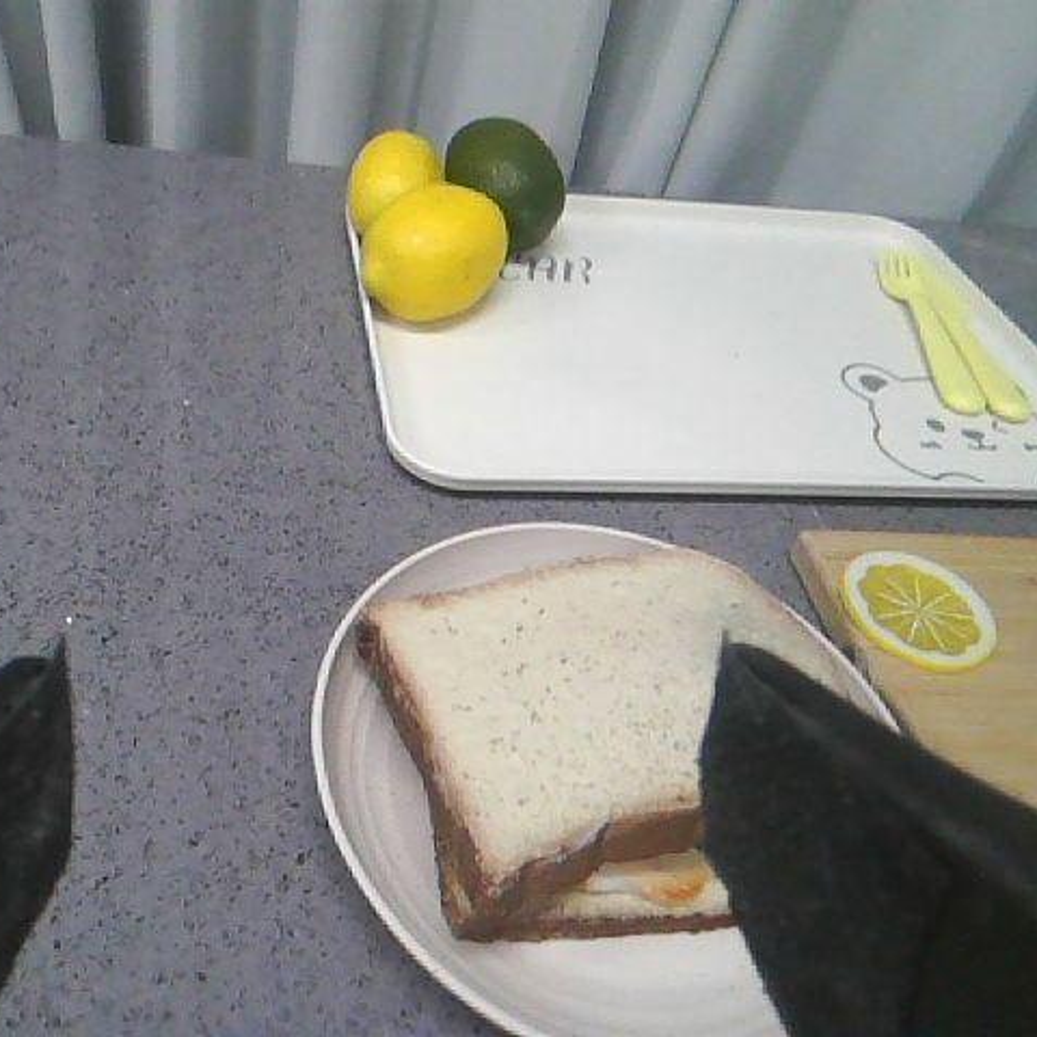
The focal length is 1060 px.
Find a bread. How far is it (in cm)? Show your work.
Pixel: (547, 692)
Endpoints: (580, 562), (654, 929)
Size in the image = sqrt((654 - 580)^2 + (929 - 562)^2) = 374 px
Real size: about 11.7 cm
Distance from the camera = focal length * real size / size in the image = 1060 * 11.7 / 374 = 33.2 cm
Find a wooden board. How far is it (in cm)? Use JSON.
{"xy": [999, 718], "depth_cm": 38.0}
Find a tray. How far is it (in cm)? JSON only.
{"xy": [681, 346], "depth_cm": 56.7}
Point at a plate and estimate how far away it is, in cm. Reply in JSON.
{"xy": [672, 984], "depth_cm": 30.9}
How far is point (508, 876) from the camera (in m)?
0.281
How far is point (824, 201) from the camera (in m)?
0.781
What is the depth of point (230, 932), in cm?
30.3
